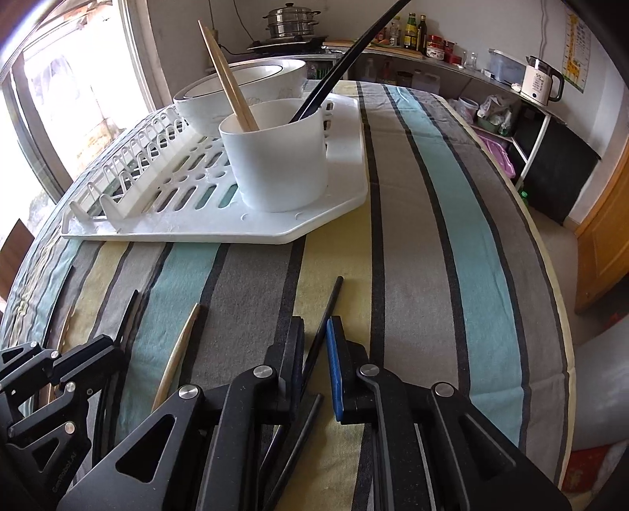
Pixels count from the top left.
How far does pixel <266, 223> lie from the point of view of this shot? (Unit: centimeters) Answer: roughly 14.9 cm
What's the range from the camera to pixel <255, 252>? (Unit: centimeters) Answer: roughly 15.5 cm
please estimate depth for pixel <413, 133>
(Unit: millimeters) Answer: roughly 244 mm
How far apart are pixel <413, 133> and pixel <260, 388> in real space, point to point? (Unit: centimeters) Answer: roughly 29.8 cm
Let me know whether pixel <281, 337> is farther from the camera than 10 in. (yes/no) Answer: no
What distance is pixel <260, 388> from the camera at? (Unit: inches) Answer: roughly 2.7 in
